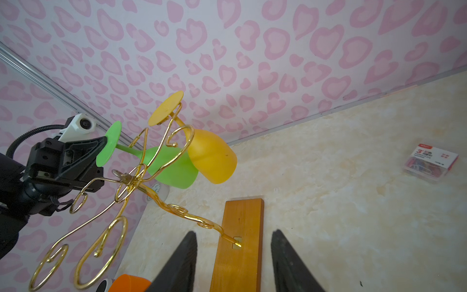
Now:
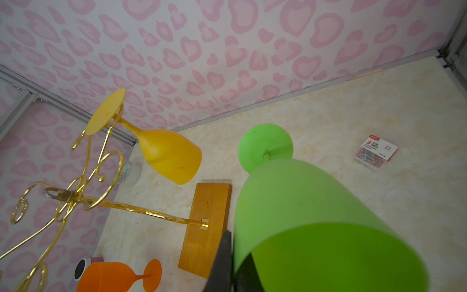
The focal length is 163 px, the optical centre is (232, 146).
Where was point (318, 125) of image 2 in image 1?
[354, 139]
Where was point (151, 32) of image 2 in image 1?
[195, 63]
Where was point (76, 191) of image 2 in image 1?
[136, 176]
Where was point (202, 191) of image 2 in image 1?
[232, 208]
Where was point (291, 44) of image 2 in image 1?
[320, 66]
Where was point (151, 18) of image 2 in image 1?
[197, 51]
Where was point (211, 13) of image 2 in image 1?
[248, 43]
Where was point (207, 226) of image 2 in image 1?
[240, 246]
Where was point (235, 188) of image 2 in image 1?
[267, 206]
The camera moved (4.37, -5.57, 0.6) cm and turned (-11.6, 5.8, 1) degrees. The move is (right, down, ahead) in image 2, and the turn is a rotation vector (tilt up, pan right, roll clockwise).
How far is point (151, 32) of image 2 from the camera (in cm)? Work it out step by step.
Same point in image 1: (195, 63)
Lens distortion: small, but non-square pixels can throw off triangulation
Estimated depth ≈ 42.3 cm
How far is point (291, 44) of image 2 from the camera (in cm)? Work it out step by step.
Same point in image 1: (320, 66)
Lens distortion: small, but non-square pixels can throw off triangulation
Estimated depth ≈ 41.0 cm
